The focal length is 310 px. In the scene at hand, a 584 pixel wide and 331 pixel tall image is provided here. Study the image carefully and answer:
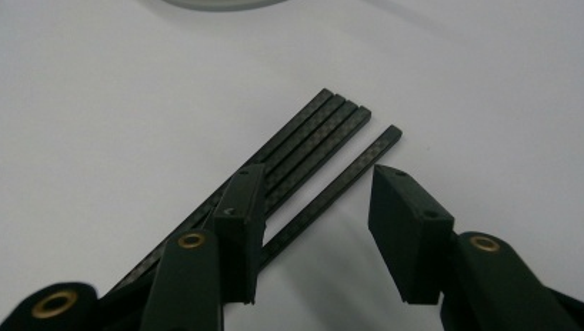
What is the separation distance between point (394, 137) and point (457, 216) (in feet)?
0.132

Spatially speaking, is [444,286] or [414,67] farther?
[414,67]

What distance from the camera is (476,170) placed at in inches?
5.04

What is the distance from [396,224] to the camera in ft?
0.258

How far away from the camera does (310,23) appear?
17.7 centimetres

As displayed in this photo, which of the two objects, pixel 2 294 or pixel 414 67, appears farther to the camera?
pixel 414 67

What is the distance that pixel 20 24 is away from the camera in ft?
0.657

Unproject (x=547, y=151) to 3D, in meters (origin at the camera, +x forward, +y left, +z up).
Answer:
(0.129, -0.106, 0.006)

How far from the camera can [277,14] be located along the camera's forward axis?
0.183 meters

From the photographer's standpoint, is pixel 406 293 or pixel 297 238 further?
pixel 297 238

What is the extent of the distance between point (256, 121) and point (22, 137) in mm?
122

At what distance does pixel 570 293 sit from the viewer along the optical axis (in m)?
0.105

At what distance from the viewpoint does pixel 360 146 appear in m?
0.137

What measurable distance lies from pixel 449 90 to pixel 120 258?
0.534 feet

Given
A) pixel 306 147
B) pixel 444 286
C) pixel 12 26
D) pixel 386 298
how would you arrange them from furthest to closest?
pixel 12 26, pixel 306 147, pixel 386 298, pixel 444 286

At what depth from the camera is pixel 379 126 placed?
141 millimetres

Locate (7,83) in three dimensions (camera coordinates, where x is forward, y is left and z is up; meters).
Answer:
(0.175, 0.164, 0.047)

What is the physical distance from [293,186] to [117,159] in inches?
3.37

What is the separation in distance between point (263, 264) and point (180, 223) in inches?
1.45

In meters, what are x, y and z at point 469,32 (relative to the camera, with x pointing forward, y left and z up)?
(0.164, -0.093, 0.071)

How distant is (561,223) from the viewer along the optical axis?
116 millimetres

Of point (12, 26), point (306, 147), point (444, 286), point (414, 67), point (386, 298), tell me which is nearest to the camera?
point (444, 286)

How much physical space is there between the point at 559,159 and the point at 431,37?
83 millimetres
